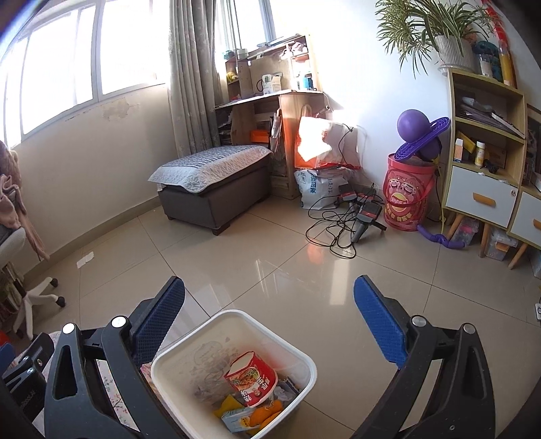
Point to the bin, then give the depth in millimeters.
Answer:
(189, 358), 313 millimeters

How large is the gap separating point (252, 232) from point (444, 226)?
1018 millimetres

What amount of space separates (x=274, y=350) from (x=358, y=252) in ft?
2.086

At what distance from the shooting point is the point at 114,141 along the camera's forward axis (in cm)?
121.3

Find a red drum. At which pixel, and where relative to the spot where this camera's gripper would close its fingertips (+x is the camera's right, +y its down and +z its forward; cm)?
(405, 196), offset (62.3, -15.1, 68.5)

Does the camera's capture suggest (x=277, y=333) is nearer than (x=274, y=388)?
No

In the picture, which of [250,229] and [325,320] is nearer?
[325,320]

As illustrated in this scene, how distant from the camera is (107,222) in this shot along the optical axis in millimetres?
1327

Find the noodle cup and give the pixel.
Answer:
[252,376]

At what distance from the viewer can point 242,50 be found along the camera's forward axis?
1.375 meters

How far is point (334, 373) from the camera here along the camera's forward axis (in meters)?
0.424

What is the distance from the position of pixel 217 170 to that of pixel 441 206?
46.51 inches

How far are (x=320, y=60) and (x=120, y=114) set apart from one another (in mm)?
1529

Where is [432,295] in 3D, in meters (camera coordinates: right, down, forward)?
(0.582, 0.270, 0.548)

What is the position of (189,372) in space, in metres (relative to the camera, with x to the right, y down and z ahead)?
(-0.165, 0.306, 0.315)

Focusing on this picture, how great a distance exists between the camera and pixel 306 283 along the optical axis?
2.410 feet

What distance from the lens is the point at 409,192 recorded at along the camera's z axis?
794 mm

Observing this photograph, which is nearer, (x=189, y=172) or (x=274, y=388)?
(x=274, y=388)

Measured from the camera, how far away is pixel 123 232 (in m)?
1.286

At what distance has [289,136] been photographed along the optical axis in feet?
3.872
